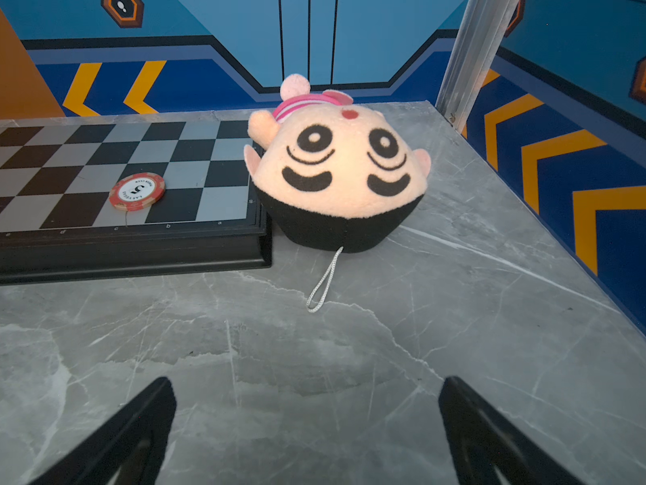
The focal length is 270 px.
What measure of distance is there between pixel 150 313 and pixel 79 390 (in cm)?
5.2

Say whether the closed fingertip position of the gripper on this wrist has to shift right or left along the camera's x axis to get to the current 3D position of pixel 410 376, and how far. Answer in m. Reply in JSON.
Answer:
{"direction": "right", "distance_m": 0.059}

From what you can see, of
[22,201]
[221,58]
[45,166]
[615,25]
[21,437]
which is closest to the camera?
[21,437]

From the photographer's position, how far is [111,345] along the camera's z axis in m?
0.17

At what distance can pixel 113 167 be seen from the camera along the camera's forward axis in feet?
0.73

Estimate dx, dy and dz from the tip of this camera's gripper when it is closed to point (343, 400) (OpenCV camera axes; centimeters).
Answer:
(1.8, 3.8, 6.5)

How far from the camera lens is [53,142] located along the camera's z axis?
0.794 ft

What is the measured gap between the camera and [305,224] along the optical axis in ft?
0.57

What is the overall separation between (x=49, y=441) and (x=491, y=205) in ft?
1.19

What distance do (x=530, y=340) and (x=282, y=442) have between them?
0.17m

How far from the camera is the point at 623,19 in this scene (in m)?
0.25

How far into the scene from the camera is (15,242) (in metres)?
0.17

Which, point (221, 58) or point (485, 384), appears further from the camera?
point (221, 58)

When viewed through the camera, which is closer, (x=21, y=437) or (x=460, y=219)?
(x=21, y=437)

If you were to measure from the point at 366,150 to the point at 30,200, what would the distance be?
0.828 feet

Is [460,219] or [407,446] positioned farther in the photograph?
[460,219]

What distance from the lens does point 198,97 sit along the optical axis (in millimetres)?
388

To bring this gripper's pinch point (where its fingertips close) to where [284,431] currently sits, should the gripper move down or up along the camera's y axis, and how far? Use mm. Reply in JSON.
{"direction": "down", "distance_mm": 48}

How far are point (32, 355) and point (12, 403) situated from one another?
26 mm

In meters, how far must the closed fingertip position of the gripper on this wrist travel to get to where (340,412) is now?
0.08

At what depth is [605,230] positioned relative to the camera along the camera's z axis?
27.5 centimetres

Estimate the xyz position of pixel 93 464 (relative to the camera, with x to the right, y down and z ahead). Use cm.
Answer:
(-5.2, 4.7, 5.9)

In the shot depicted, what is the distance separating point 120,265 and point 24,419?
3.66 inches

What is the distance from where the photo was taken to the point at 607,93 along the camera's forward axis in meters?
0.26

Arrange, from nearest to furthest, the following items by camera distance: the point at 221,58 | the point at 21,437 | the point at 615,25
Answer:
the point at 21,437, the point at 615,25, the point at 221,58

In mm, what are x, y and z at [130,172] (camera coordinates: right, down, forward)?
(-163, -55, 219)

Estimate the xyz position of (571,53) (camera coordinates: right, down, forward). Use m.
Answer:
(0.252, -0.180, 0.288)
